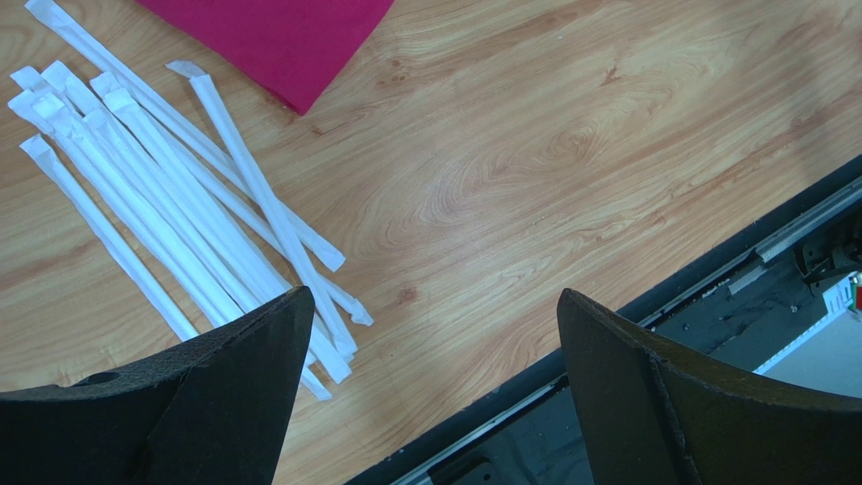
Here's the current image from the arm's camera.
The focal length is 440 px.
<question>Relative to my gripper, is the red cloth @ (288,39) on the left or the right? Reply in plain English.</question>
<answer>Should be left.</answer>
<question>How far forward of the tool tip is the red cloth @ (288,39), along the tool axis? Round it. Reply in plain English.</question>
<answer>The red cloth @ (288,39) is 8 inches ahead.</answer>
